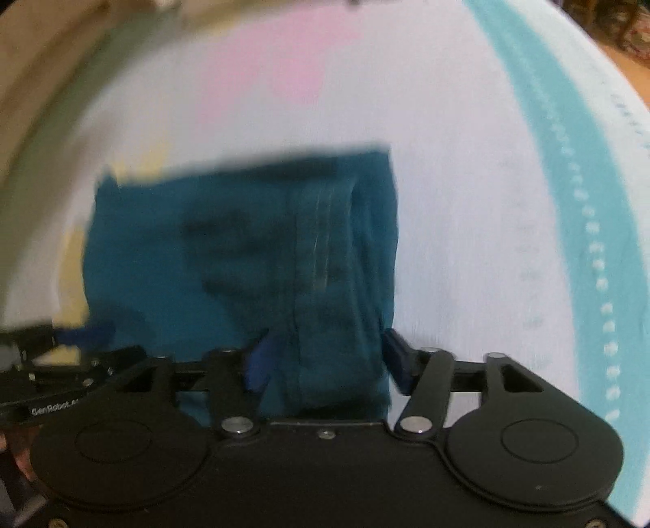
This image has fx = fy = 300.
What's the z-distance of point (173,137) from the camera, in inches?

Roughly 11.7 in.

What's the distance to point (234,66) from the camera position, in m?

Roughly 0.322 m.

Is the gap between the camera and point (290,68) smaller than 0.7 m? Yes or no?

Yes.

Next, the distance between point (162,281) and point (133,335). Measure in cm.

Roughly 4.9 cm.

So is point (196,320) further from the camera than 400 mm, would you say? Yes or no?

No.

